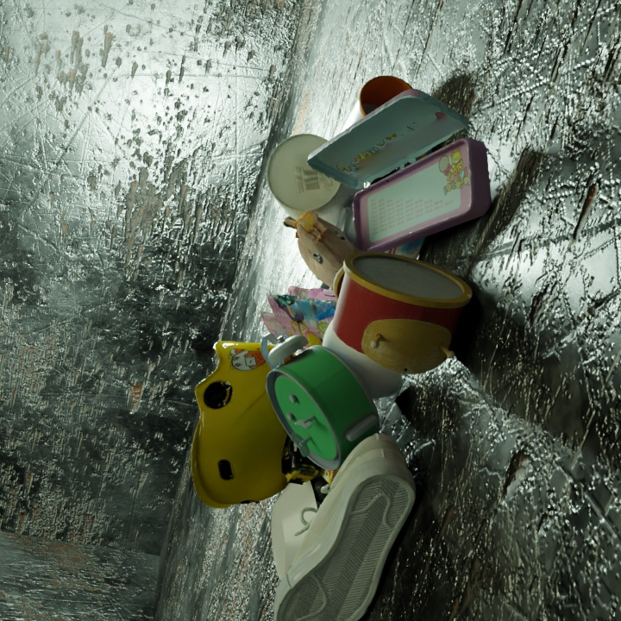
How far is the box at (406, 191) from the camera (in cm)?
79.3
